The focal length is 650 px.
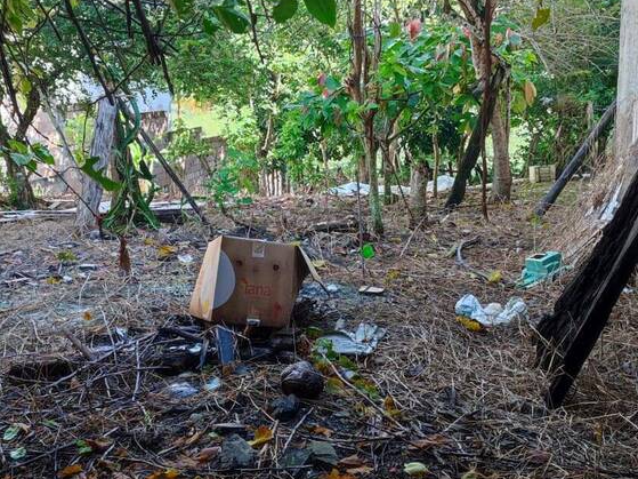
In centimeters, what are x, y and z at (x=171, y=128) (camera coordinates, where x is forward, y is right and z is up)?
(1211, -273, 206)

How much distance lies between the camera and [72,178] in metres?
12.4

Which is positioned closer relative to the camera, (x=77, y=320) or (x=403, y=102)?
(x=77, y=320)

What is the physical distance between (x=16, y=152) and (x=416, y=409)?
1445 mm

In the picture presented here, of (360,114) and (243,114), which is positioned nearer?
(360,114)

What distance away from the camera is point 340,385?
89.9 inches

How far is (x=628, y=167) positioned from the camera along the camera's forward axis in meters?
3.78

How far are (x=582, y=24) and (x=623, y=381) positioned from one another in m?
7.41

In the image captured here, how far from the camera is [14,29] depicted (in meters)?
1.70

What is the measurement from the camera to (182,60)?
8.74 m

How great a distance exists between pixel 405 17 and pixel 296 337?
14.7 ft

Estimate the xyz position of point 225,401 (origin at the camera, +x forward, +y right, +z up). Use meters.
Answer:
(2.16, -0.31, -0.53)

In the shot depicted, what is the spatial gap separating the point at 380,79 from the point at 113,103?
10.9 ft

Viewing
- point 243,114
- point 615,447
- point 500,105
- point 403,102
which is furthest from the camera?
point 243,114

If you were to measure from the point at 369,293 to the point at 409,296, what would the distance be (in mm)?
211

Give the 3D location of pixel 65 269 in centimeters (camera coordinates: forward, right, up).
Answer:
(419, -162, -19)

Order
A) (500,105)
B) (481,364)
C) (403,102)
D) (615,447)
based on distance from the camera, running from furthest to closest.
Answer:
1. (500,105)
2. (403,102)
3. (481,364)
4. (615,447)

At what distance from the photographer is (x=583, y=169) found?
5.86 m

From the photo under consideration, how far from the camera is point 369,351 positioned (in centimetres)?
261

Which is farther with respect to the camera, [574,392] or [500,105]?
[500,105]

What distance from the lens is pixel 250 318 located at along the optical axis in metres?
2.63

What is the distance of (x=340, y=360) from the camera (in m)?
2.49

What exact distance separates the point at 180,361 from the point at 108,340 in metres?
0.45
